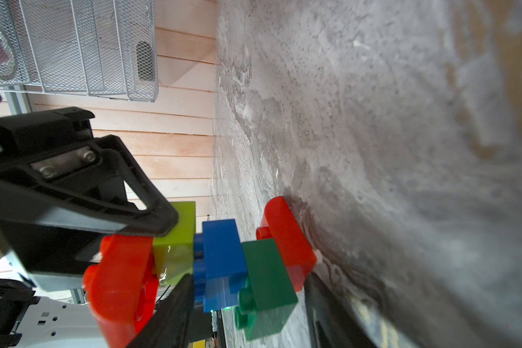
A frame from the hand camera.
Measured left/right from the fingertips, the red lego brick at (279, 225) sits 1.5 centimeters right.
Reaching the lime green brick at (172, 247) means the fingers travel 3.9 centimeters left, 1.5 centimeters up and 0.7 centimeters forward.
To bring the jaws onto the red lego brick at (279, 225) vertically in the wrist view, the gripper should travel 1.0 centimeters up.
Looking through the camera, the red lego brick at (279, 225) is about 11.5 centimeters away.
